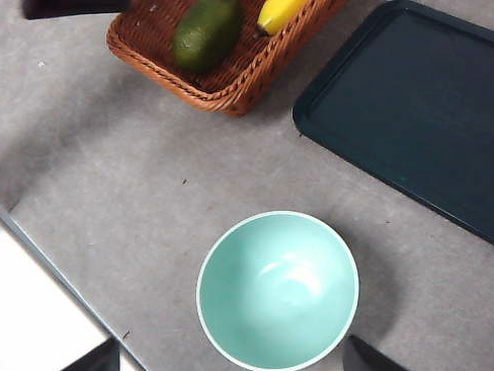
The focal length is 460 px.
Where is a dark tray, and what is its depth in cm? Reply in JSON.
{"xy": [430, 100], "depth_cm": 39.7}
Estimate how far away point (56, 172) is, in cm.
51.9
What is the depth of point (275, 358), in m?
0.331
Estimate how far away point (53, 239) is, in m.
0.486
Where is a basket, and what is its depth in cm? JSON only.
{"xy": [140, 32], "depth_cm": 49.8}
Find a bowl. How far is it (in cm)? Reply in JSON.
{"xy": [277, 288], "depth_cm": 38.4}
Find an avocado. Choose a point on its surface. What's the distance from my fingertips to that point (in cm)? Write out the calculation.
Where the fingertips would meet: at (234, 351), depth ~ 12.3 cm
Avocado: at (208, 32), depth ~ 45.5 cm
Forward = object depth - fingertip depth = 45.5 - 12.3 = 33.2 cm
Right of the fingertips ~ -2.4 cm
Down from the fingertips ~ -23.7 cm
Total distance = sqrt(forward**2 + right**2 + down**2) = sqrt(33.2**2 + (-2.4)**2 + (-23.7)**2) = 40.9 cm
